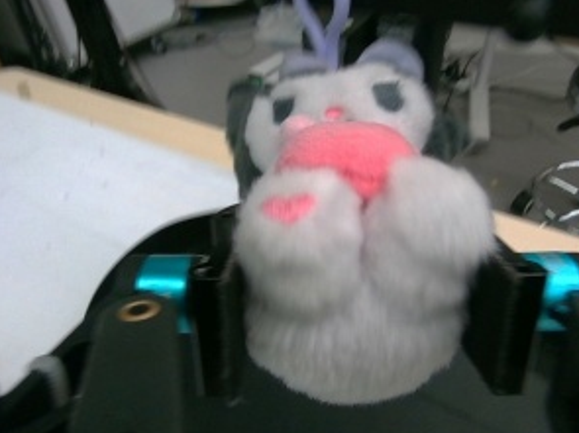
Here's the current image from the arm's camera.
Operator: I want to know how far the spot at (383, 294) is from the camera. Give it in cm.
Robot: 8.0 cm
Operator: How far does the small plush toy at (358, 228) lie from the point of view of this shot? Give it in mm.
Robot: 81 mm
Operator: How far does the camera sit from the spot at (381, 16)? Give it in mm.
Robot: 140 mm
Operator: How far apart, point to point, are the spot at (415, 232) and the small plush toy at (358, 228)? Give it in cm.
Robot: 1.1 cm
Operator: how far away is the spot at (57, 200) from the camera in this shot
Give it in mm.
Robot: 356 mm
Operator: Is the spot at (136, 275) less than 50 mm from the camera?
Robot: no
